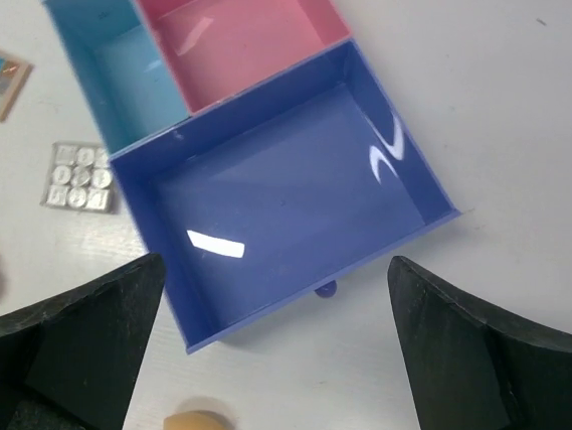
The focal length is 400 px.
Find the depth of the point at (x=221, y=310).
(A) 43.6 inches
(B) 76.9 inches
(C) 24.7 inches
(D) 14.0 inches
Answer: (D) 14.0 inches
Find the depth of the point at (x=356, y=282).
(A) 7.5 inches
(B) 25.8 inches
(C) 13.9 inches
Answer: (C) 13.9 inches
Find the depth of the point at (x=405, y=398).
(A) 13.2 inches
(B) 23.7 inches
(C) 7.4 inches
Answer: (A) 13.2 inches
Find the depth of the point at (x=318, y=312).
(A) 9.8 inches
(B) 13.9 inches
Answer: (B) 13.9 inches
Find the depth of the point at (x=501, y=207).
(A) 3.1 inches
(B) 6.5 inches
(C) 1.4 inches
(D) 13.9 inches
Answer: (D) 13.9 inches
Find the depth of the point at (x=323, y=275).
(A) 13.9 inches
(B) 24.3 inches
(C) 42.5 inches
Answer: (A) 13.9 inches
